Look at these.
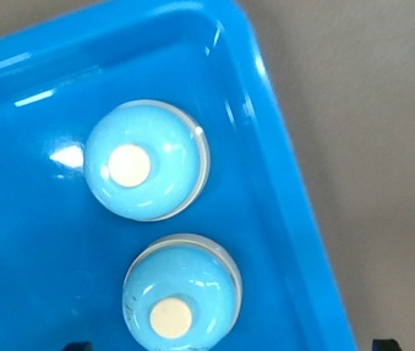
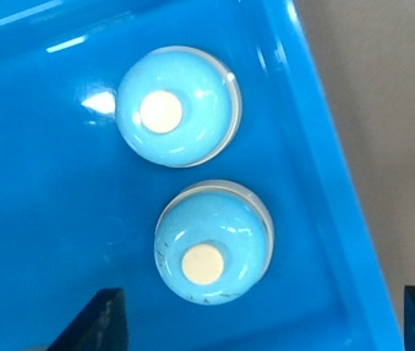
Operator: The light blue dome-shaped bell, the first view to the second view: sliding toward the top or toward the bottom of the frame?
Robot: Toward the top.
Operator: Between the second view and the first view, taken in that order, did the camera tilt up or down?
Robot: Up.
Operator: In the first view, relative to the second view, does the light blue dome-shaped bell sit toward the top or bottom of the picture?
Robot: Bottom.
